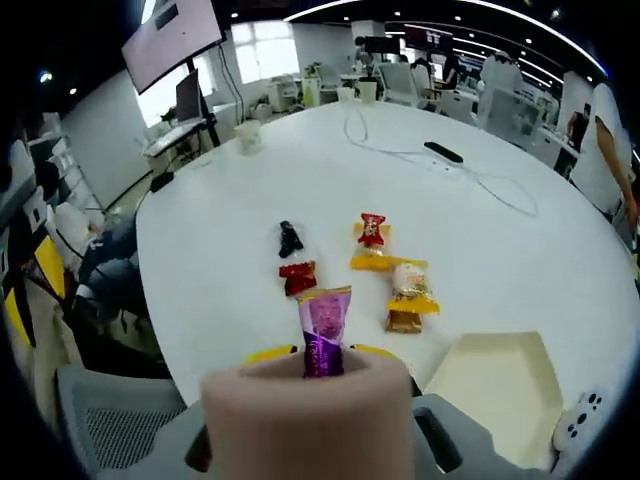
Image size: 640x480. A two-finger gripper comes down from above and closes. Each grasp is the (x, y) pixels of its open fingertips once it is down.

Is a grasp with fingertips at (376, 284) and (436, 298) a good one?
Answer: Yes

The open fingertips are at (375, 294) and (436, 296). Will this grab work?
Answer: Yes

